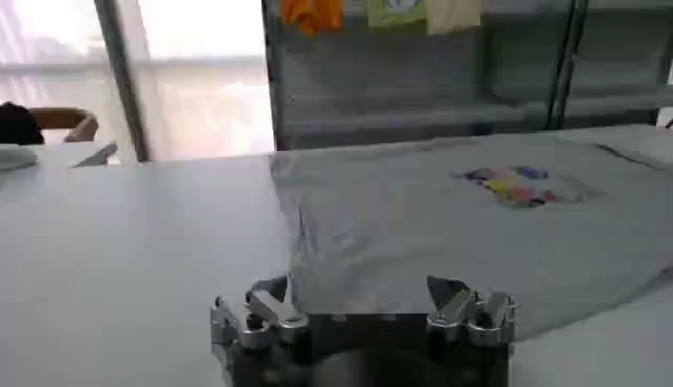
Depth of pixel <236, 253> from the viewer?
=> 0.342 m
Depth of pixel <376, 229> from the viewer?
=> 0.373 m
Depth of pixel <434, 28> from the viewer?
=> 1.105 m
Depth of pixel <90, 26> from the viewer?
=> 1.501 m
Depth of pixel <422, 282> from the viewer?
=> 0.290 m
